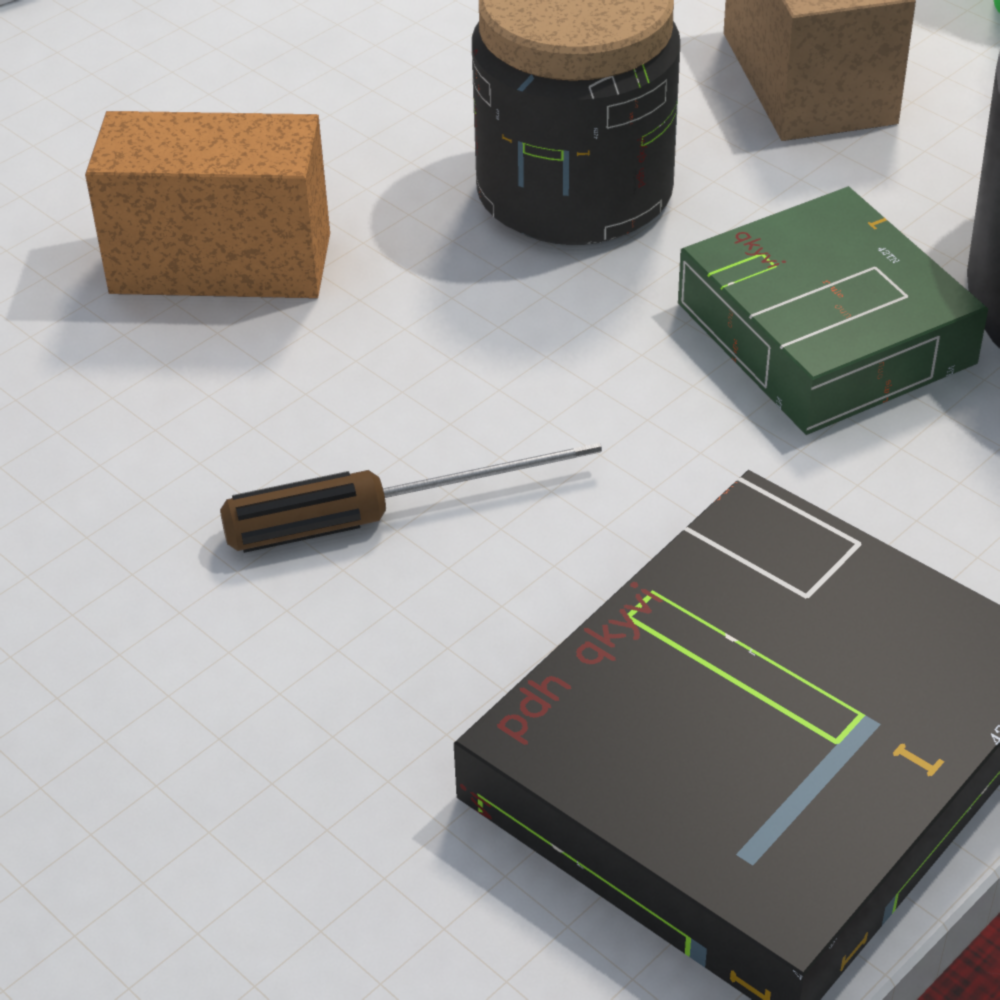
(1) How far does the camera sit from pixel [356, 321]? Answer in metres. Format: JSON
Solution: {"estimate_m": 0.811}
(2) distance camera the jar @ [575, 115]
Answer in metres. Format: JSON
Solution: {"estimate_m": 0.791}
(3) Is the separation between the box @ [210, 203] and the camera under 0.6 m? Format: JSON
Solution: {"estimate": false}
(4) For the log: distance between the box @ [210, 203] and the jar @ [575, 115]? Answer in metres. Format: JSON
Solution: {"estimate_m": 0.144}
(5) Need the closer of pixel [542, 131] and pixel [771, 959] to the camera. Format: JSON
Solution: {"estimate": "pixel [771, 959]"}
